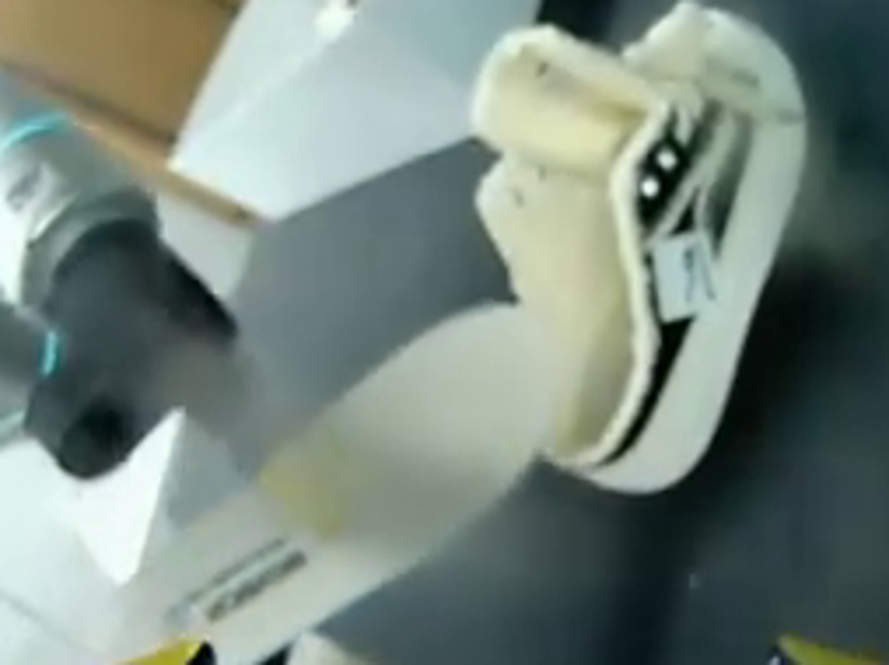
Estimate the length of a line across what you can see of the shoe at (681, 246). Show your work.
Real size ≈ 13.3 cm
Opposite edges: (503, 254), (780, 243)
Size in the image = √((780 − 503)² + (254 − 243)²) = 277 px
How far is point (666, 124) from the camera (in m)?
0.288
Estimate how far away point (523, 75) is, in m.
0.315
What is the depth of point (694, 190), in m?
0.303
